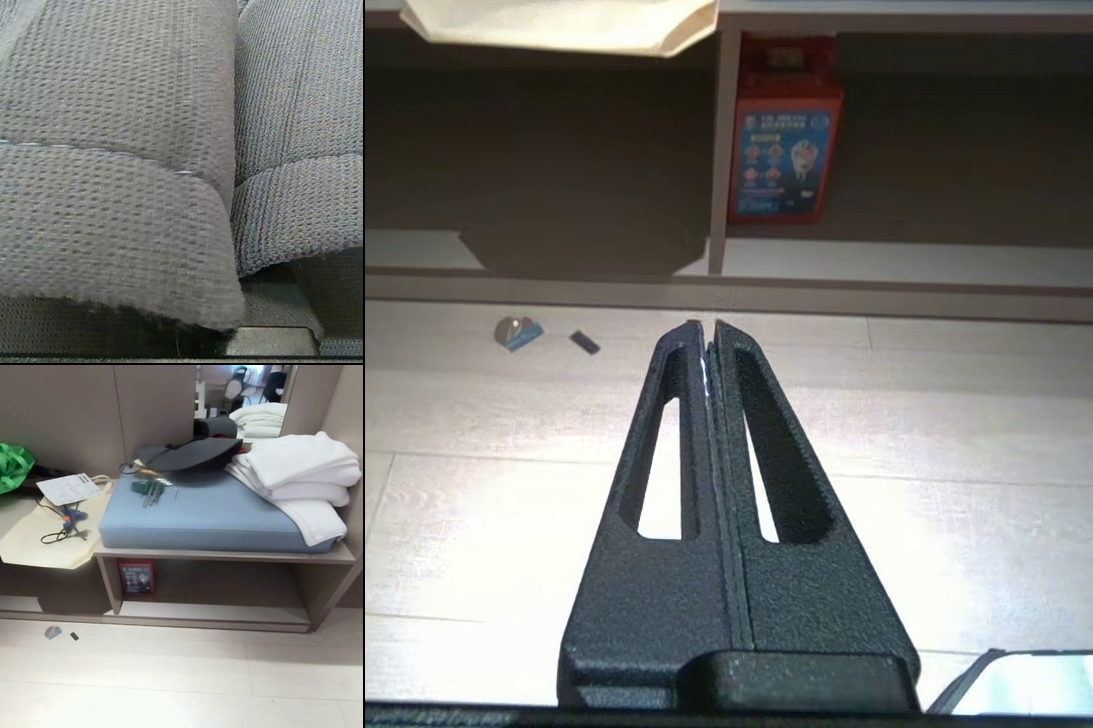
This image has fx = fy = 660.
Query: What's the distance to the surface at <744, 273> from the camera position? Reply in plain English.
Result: I'd estimate 0.896 m.
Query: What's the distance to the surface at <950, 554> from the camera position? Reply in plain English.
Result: I'd estimate 0.768 m.
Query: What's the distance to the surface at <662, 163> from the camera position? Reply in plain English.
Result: I'd estimate 1.012 m.
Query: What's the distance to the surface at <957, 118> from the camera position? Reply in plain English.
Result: I'd estimate 1.107 m.
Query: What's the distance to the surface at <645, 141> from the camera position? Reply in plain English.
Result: I'd estimate 1.039 m.
